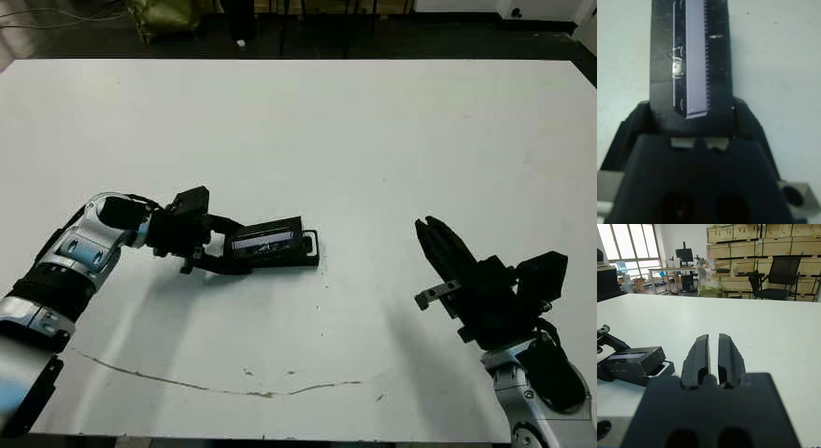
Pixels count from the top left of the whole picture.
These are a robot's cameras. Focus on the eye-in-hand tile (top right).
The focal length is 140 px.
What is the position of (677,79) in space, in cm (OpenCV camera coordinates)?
(-2.2, -2.3, 9.4)

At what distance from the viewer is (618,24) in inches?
5.73

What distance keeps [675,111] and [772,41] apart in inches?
4.82

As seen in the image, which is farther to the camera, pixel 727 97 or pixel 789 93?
pixel 789 93

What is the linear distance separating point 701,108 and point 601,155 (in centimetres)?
8.9

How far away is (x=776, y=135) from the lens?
0.114 meters

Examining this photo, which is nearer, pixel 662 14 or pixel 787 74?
pixel 662 14

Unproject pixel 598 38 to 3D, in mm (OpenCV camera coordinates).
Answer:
(-123, -82, 138)

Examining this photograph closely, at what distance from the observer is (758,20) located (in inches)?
6.11

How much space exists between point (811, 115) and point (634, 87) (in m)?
0.152

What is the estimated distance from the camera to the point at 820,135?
0.116 m

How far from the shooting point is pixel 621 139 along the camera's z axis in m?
0.067

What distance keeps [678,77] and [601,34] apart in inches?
4.99

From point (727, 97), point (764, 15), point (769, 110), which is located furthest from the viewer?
point (764, 15)

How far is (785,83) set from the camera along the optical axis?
0.427ft

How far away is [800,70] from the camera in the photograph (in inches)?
5.34

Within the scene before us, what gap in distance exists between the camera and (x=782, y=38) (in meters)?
0.148

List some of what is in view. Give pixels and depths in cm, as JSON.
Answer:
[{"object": "glossy silvery strip", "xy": [696, 56], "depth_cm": 9.6}]
